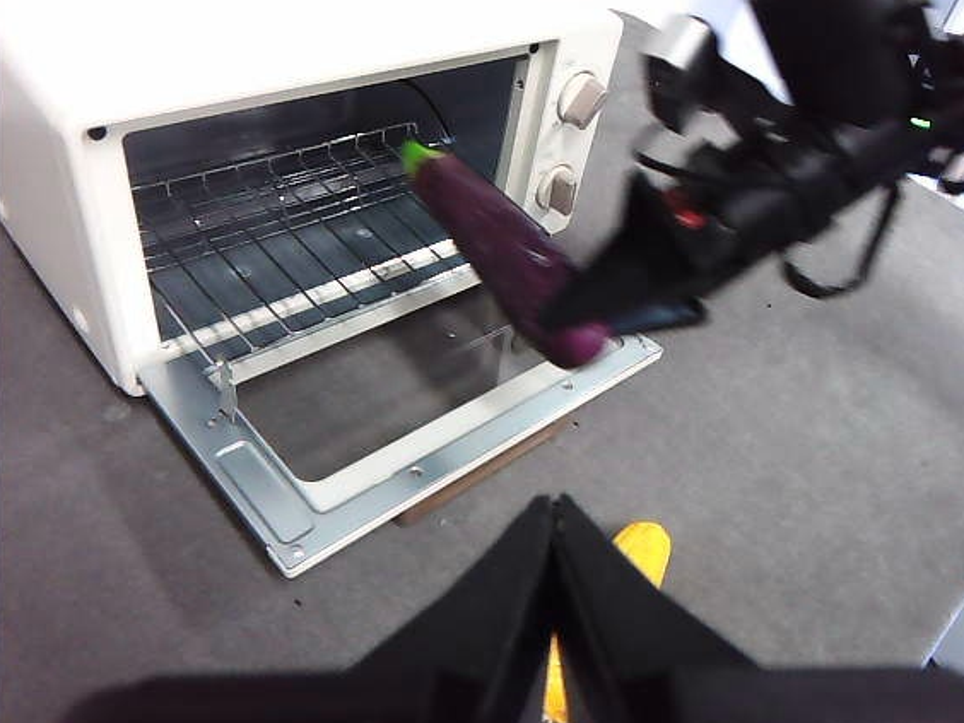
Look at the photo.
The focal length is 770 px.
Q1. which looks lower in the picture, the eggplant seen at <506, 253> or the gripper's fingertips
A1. The gripper's fingertips.

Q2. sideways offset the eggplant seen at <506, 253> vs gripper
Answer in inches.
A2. 0.9 inches to the left.

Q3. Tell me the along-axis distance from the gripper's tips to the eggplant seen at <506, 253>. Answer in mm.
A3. ~287 millimeters.

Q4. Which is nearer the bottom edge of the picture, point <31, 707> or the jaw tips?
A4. Point <31, 707>.

